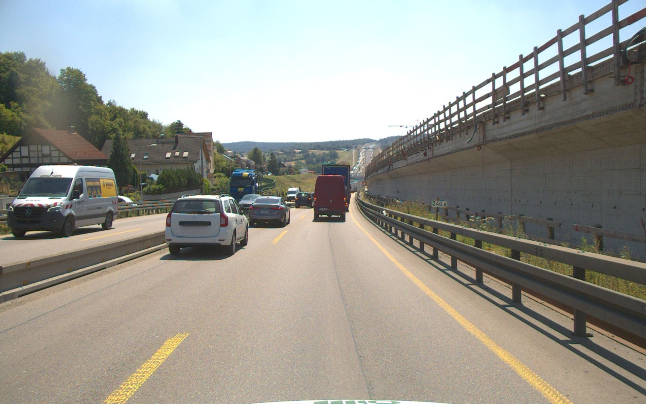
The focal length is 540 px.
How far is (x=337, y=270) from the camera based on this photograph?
11.6m

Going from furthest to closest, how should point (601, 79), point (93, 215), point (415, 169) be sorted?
point (415, 169), point (93, 215), point (601, 79)

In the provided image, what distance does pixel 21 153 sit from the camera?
233 ft

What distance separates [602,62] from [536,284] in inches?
292

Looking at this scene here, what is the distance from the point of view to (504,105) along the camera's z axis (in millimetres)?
18102

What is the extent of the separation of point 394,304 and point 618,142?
8557mm

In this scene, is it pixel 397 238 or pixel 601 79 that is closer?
pixel 601 79

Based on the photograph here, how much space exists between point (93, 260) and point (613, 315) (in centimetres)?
953

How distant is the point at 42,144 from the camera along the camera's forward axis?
70737 mm

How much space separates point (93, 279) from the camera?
10.0 m

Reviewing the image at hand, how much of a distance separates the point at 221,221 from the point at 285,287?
4.52 metres

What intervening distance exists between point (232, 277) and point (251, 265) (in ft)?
6.22

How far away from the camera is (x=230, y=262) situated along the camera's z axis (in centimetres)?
1293

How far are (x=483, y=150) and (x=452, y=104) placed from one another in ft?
12.8

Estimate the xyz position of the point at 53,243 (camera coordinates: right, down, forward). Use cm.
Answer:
(-888, 137, 1758)

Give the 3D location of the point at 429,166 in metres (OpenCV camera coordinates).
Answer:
(6.46, -1.94, 34.57)

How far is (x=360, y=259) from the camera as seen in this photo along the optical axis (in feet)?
45.0

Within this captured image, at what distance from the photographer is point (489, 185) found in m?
23.9

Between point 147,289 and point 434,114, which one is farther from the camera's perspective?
point 434,114

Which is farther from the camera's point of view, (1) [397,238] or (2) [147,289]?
(1) [397,238]

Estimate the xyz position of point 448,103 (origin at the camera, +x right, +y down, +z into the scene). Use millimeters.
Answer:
(5590, -4215, 25205)

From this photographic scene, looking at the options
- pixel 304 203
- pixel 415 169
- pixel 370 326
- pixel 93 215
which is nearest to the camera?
pixel 370 326

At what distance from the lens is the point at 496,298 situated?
862 centimetres
